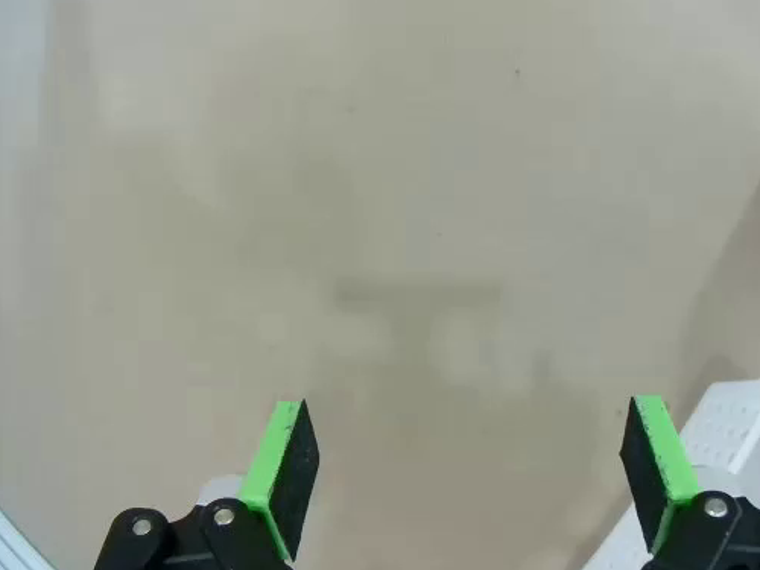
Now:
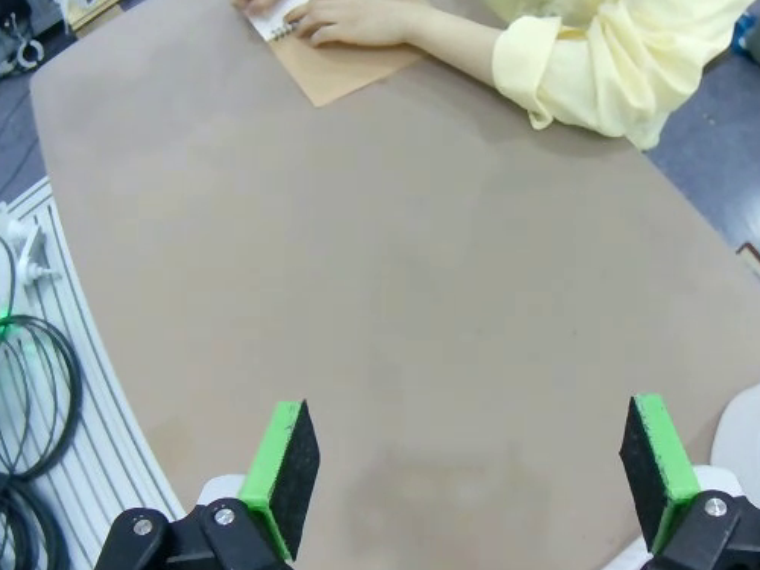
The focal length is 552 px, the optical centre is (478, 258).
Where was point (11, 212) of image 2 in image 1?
out of view
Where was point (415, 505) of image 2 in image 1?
[325, 440]
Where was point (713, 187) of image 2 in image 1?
out of view
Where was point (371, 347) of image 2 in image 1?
[181, 190]
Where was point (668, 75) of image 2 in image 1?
out of view
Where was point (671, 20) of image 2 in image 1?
out of view
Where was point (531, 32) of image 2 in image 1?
out of view
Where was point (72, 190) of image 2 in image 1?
out of view
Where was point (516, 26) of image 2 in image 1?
out of view
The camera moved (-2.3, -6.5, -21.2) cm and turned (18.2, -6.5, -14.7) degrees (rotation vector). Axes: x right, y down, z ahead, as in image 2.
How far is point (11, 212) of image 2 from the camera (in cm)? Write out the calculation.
In image 1: out of view, so can't triangulate
Estimated depth ≈ 62.7 cm
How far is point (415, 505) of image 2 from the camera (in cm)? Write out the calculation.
In image 1: (325, 440)
Lens distortion: too large to triangulate
Estimated depth ≈ 43.1 cm
